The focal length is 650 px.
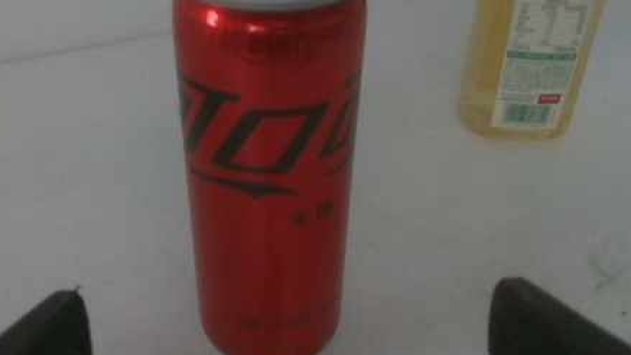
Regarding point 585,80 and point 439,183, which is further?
point 585,80

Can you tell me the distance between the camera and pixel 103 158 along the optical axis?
367 mm

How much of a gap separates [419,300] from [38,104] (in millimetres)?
280

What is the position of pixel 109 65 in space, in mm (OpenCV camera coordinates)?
(-152, -83, 472)

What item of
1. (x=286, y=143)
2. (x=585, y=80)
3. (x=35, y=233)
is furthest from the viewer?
(x=585, y=80)

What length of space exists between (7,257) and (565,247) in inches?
10.26

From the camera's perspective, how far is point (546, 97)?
36.9cm

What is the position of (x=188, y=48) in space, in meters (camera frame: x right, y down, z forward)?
(-0.034, -0.035, 0.174)

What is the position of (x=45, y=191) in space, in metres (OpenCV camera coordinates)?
(-0.143, 0.007, 0.338)

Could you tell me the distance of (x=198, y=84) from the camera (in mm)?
178

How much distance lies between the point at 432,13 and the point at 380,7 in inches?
1.82

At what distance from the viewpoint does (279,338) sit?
0.764 ft

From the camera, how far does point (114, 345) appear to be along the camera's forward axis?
0.256 meters

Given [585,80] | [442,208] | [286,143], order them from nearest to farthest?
1. [286,143]
2. [442,208]
3. [585,80]

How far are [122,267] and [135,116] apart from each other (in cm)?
14.4

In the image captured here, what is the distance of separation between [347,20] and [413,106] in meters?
0.266

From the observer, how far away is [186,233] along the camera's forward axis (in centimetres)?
31.6

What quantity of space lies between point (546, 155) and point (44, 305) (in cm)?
33.9

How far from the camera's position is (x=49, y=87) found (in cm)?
43.7

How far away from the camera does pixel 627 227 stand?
343 mm

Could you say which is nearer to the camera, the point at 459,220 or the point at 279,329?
the point at 279,329

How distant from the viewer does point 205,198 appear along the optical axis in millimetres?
203

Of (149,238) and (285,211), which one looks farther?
(149,238)
